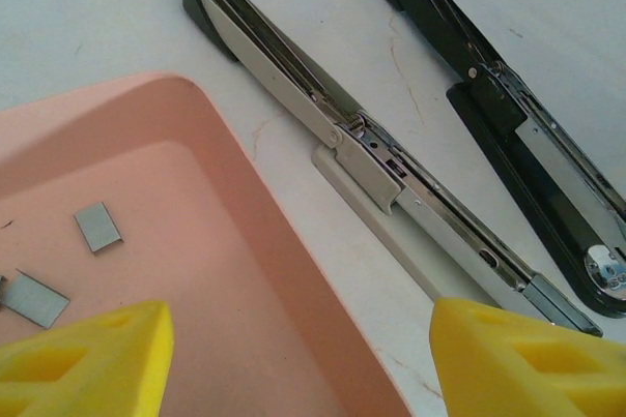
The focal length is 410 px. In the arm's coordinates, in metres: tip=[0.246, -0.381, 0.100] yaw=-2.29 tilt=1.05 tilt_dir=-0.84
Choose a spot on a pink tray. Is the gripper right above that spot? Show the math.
Pink tray: pixel (269, 345)
Where the gripper would land: (258, 367)
Gap right in the image ~ 0.005 m
Gap up in the image ~ 0.008 m
Image right, in the arm's axes = (cos(yaw), sin(yaw)) = (cos(-2.29), sin(-2.29)) = (-0.659, -0.752)
Image up, in the arm's axes = (-sin(yaw), cos(yaw)) = (0.752, -0.659)
Move = gap right * image right + gap up * image up = 0.005 * (-0.659, -0.752) + 0.008 * (0.752, -0.659) = (0.003, -0.009) m
Target = tip + move = (0.246, -0.381) + (0.003, -0.009) = (0.249, -0.390) m
Distance to move = sqrt(0.003**2 + (-0.009)**2) = 0.009 m
Lined up (within 0.02 m)? 0.009 < 0.02, so yes
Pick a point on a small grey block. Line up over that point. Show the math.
Small grey block: pixel (97, 226)
Where the gripper would land: (258, 367)
Gap right in the image ~ -0.071 m
Gap up in the image ~ 0.051 m
Image right, in the arm's axes = (cos(yaw), sin(yaw)) = (cos(-2.29), sin(-2.29)) = (-0.659, -0.752)
Image up, in the arm's axes = (-sin(yaw), cos(yaw)) = (0.752, -0.659)
Move = gap right * image right + gap up * image up = -0.071 * (-0.659, -0.752) + 0.051 * (0.752, -0.659) = (0.085, 0.020) m
Target = tip + move = (0.246, -0.381) + (0.085, 0.020) = (0.331, -0.361) m
Distance to move = sqrt(0.085**2 + 0.020**2) = 0.087 m
Lined up before moving (within 0.02 m)? 0.087 >= 0.02, so no
